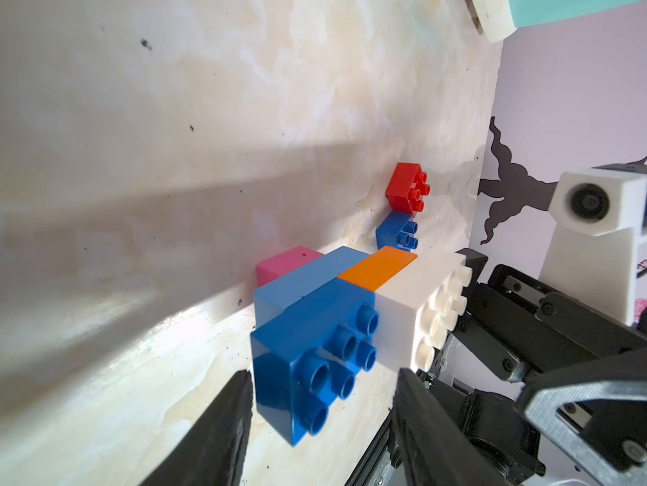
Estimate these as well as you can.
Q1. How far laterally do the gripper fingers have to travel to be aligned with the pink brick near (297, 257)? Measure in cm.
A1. Left: 1.2 cm.

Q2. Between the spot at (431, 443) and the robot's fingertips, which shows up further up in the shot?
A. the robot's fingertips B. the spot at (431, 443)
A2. A

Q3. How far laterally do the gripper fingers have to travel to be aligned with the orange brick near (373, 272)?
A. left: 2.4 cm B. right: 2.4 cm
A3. B

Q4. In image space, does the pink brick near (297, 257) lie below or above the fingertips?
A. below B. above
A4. B

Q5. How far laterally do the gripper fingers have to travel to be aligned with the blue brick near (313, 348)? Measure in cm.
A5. Left: 0.2 cm.

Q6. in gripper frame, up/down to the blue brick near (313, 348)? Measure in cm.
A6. Up: 1.9 cm.

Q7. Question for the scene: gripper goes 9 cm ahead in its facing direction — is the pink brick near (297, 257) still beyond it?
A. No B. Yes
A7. A

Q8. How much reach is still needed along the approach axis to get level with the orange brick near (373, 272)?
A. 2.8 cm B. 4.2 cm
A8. B

